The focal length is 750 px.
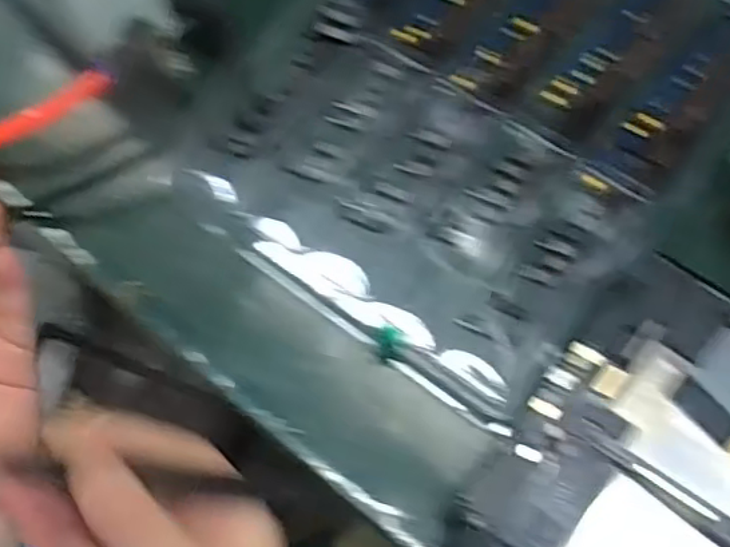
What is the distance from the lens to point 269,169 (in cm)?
39.9

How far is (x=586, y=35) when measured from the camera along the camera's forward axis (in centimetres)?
41.6

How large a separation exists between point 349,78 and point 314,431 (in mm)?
189

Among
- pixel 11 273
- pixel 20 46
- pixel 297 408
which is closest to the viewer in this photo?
pixel 11 273

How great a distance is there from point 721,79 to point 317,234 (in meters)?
0.21

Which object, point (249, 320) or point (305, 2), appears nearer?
point (249, 320)

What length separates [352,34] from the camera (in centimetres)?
42.1

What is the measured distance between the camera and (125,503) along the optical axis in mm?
201

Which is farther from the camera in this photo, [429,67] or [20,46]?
[20,46]

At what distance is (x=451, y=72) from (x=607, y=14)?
0.09 m

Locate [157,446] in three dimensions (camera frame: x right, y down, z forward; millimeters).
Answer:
(-66, 54, 223)

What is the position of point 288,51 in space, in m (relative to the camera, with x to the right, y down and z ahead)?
(-0.045, -0.119, 0.417)

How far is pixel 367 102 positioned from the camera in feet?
1.33

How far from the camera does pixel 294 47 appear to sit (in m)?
0.42

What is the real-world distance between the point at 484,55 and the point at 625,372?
0.18 m

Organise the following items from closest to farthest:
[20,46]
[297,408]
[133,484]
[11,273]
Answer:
[133,484], [11,273], [297,408], [20,46]

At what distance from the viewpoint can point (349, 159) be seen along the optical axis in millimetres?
398

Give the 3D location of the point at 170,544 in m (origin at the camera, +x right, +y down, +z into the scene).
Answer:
(-0.058, 0.080, 0.207)

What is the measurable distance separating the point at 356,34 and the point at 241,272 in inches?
5.82

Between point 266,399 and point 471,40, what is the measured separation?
218 mm

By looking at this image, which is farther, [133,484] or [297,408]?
[297,408]

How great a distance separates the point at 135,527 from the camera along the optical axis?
201 millimetres

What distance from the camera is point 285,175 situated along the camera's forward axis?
1.304 feet
